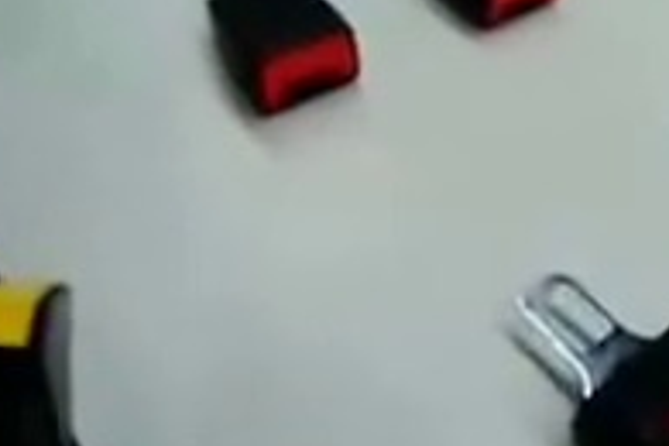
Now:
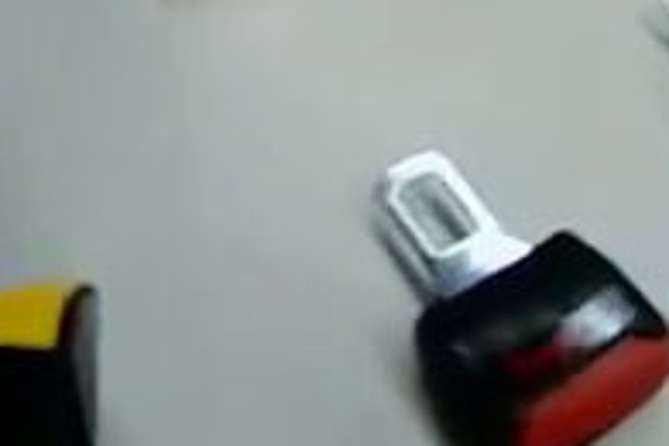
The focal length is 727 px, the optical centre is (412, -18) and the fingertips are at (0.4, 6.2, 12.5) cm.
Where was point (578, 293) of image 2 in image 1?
out of view
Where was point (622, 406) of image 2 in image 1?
out of view
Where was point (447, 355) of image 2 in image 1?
[604, 428]
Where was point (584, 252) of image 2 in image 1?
out of view
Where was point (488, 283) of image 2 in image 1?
[627, 369]
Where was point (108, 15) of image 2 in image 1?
[212, 160]
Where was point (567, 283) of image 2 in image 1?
out of view
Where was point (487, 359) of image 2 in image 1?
[637, 427]
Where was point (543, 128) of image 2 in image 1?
[627, 241]
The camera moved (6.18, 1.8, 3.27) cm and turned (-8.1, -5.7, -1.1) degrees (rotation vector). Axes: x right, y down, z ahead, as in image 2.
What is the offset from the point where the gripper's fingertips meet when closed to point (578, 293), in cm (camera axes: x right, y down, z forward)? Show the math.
In image 1: out of view, so can't triangulate
Depth ≈ 14.5 cm
Right of the camera ≈ 3.6 cm
Down from the camera ≈ 6.8 cm
From the fingertips = (right, down, depth) − fingertips = (3.6, 6.8, 14.5) − (0.4, 6.2, 12.5) = (3.2, 0.6, 2.0) cm
Between the fingers? no
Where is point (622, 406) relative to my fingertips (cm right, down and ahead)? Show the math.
In image 1: out of view, so can't triangulate
Depth ≈ 13.4 cm
Right of the camera ≈ 4.6 cm
Down from the camera ≈ 9.2 cm
From the fingertips = (right, down, depth) − fingertips = (4.6, 9.2, 13.4) − (0.4, 6.2, 12.5) = (4.2, 3.0, 0.9) cm
Between the fingers? no
